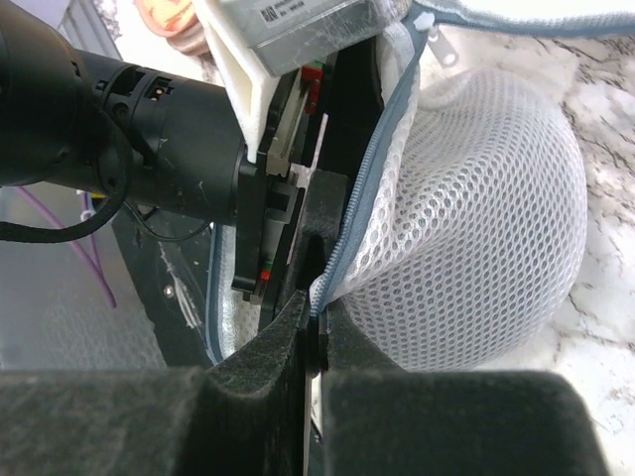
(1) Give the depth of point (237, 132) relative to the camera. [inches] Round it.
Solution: It's about 6 in away.
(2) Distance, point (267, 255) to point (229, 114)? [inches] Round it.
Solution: Estimated: 2 in.
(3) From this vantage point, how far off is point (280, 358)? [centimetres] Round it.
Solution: Roughly 8 cm.
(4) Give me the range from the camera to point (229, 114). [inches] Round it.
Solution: Roughly 6 in from the viewpoint.
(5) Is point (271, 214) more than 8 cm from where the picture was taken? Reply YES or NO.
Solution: YES
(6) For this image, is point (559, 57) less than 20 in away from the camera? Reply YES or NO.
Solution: YES
